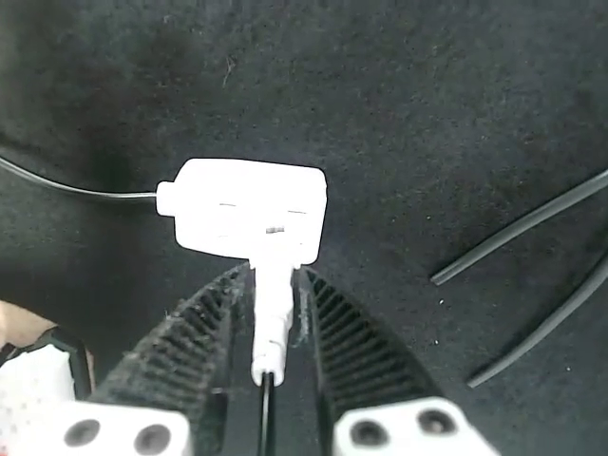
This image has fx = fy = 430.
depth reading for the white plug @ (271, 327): 0.115 m
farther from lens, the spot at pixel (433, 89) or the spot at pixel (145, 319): the spot at pixel (145, 319)
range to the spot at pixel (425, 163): 0.144 m
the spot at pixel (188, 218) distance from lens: 0.138 m
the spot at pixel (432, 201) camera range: 0.150 m
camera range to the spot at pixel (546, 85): 0.131 m
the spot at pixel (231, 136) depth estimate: 0.144 m
